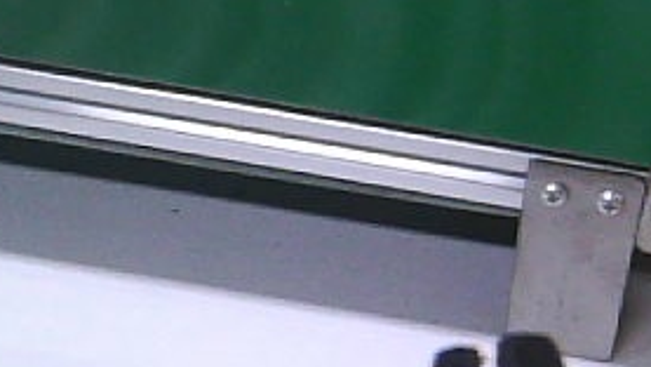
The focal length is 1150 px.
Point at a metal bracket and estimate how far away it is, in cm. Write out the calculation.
Location: (581, 212)
Opposite edges: (518, 249), (629, 269)
Size in the image = sqrt((629 - 518)^2 + (269 - 249)^2) = 113 px
Physical size ≈ 3.3 cm
Distance = focal length * physical size / size in the image = 1150 * 3.3 / 113 = 33.6 cm
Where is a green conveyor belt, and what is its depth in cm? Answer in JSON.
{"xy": [384, 15], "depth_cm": 38.0}
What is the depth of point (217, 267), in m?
0.373
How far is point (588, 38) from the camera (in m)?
0.380
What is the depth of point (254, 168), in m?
0.338
